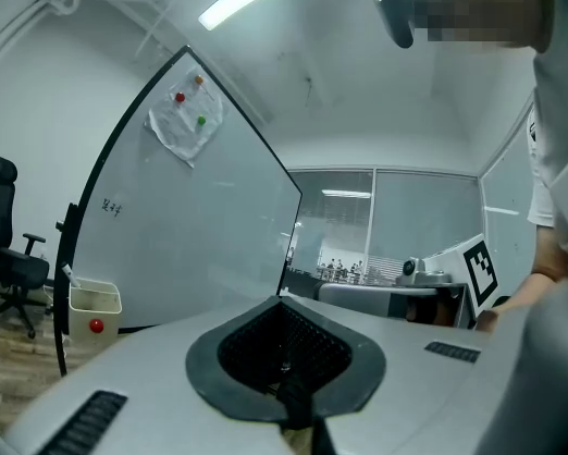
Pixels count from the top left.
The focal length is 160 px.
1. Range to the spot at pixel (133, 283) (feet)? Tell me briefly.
Maybe 1 ft.
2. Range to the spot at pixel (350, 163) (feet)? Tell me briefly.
Maybe 6 ft.
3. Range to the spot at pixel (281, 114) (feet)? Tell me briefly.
Maybe 9 ft.
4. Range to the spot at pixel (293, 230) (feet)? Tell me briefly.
Maybe 4 ft.
